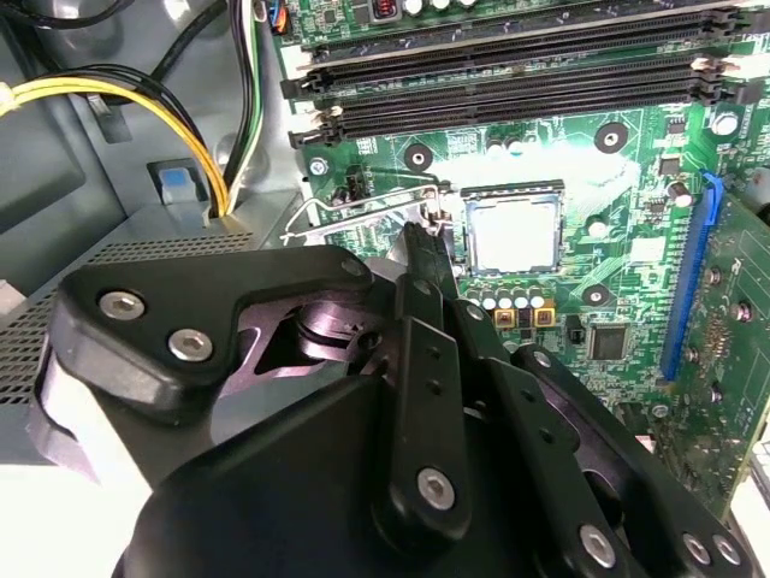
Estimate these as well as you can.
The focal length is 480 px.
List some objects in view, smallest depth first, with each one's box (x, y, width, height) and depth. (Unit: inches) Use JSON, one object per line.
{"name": "yellow cable", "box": [0, 77, 230, 140], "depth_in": 5.4}
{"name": "black RAM slot", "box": [313, 0, 421, 70], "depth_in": 5.7}
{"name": "black RAM slot", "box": [316, 54, 384, 65], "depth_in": 6.7}
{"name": "black cable", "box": [223, 0, 31, 188], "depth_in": 6.8}
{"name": "green circuit board", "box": [653, 196, 117, 319], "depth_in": 7.3}
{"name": "black RAM slot", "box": [337, 79, 360, 56], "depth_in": 7.3}
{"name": "green motherboard", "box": [277, 0, 493, 515], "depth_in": 7.6}
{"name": "black cable", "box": [150, 0, 77, 82], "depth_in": 7.7}
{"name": "green circuit board", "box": [304, 105, 461, 301], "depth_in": 8.1}

